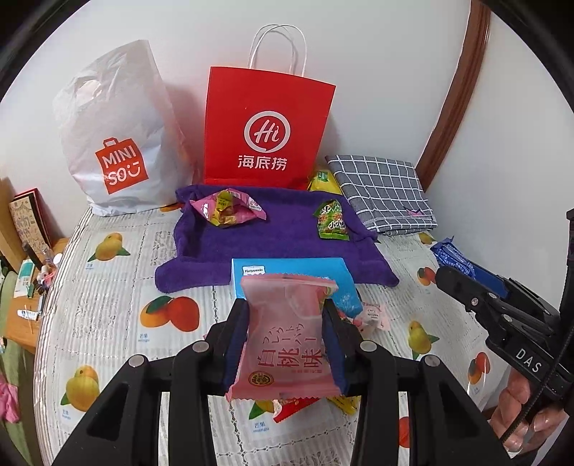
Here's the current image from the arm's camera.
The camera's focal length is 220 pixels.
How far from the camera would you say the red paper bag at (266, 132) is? 35.9 centimetres.
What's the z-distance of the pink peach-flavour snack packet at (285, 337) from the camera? The depth is 10.7 centimetres.
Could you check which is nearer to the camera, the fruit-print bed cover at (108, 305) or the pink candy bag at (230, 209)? The fruit-print bed cover, it seems.
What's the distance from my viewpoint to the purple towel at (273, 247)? Estimated at 37.1 centimetres.
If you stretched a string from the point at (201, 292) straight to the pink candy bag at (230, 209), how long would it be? They're about 13.9 centimetres apart.
